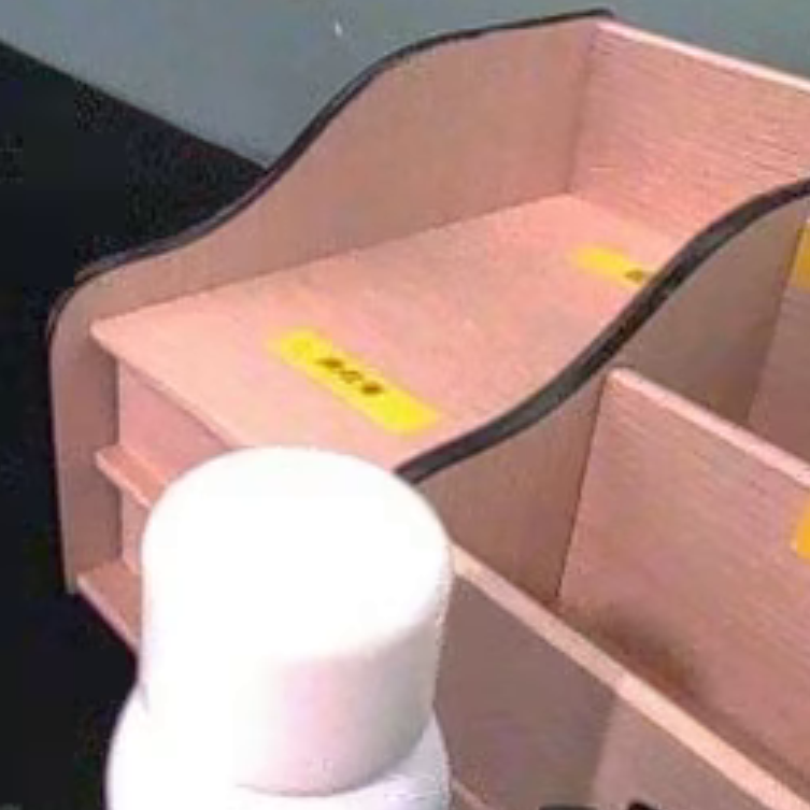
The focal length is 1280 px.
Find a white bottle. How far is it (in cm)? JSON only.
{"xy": [275, 766], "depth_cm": 14.1}
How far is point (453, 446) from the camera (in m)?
0.247
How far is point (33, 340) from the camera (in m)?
0.489
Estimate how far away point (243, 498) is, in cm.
14.5
